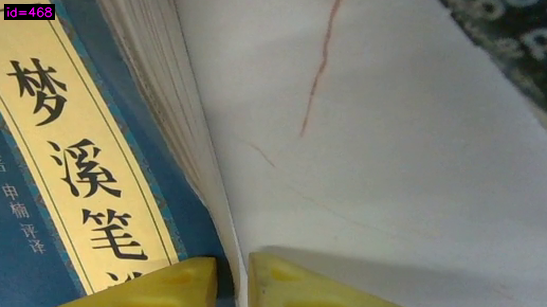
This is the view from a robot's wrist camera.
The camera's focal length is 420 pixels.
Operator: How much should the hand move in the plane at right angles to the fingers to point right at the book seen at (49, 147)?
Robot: 0.038 m to the left / 0.030 m up.
